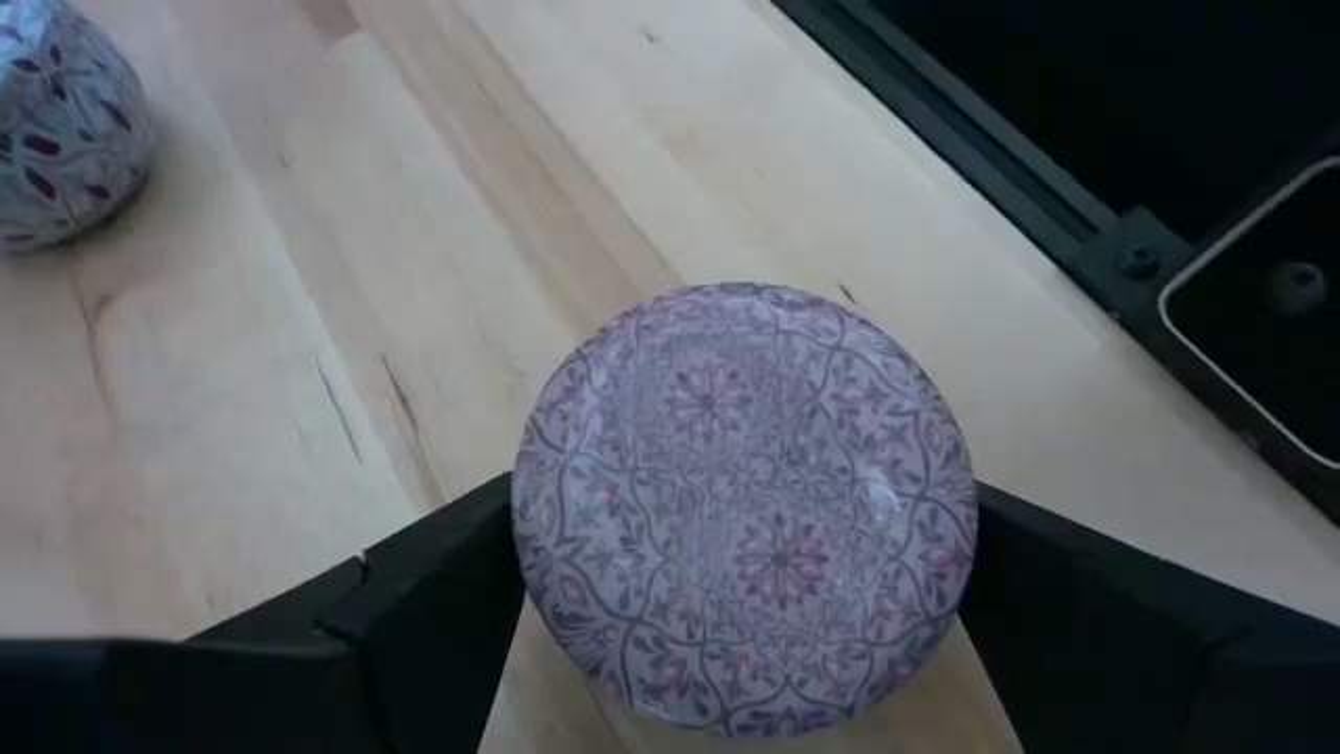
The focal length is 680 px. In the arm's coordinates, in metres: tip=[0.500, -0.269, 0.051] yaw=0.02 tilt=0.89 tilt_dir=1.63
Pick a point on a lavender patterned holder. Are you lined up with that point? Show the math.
Lavender patterned holder: at (746, 503)
Where the gripper would land, going straight down: (738, 502)
Error right in the image ≈ 0.000 m
Error up in the image ≈ -0.010 m
Image right, in the arm's axes = (cos(yaw), sin(yaw)) = (cos(0.02), sin(0.02)) = (1.000, 0.020)
Image up, in the arm's axes = (-sin(yaw), cos(yaw)) = (-0.020, 1.000)
Move = error right · image right + error up · image up = 0.000 · (1.000, 0.020) + (-0.010) · (-0.020, 1.000) = (0.000, -0.010) m
New position = tip + move = (0.500, -0.269) + (0.000, -0.010) = (0.500, -0.279) m
Length of the move = √(0.000² + (-0.010)²) = 0.010 m
Lined up (within 0.02 m)? 0.010 < 0.02, so yes
